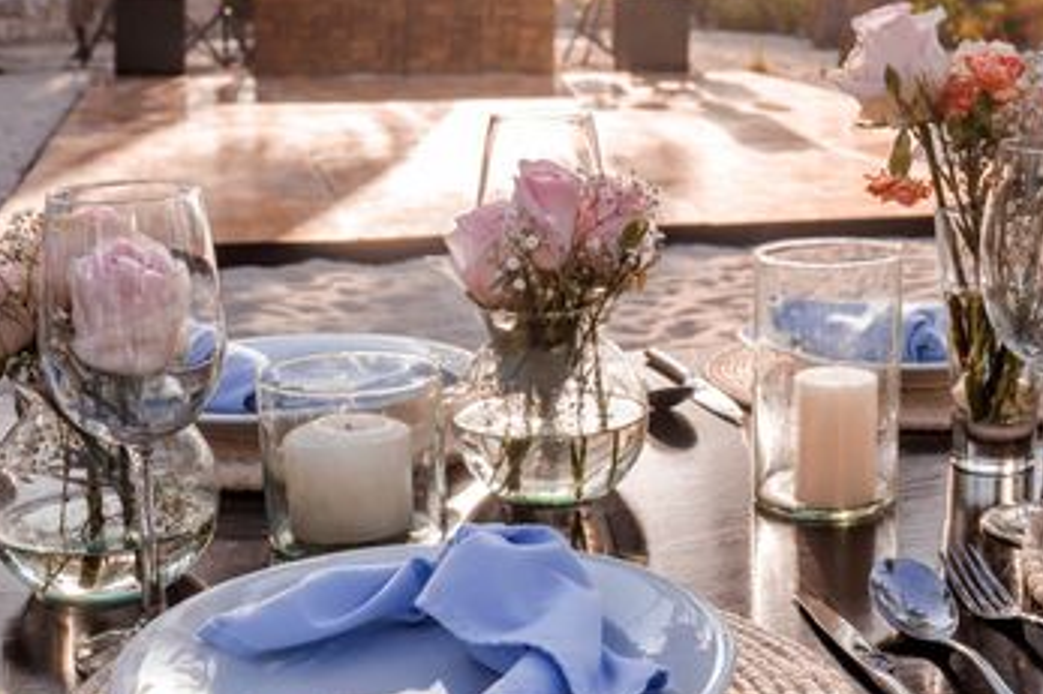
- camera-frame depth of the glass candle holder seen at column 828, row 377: 1.43 meters
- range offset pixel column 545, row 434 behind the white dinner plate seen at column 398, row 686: 0.28 meters
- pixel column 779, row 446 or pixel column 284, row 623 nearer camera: Pixel column 284, row 623
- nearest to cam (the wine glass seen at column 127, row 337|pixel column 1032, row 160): The wine glass seen at column 127, row 337
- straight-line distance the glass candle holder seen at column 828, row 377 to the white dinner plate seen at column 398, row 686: 0.36 meters
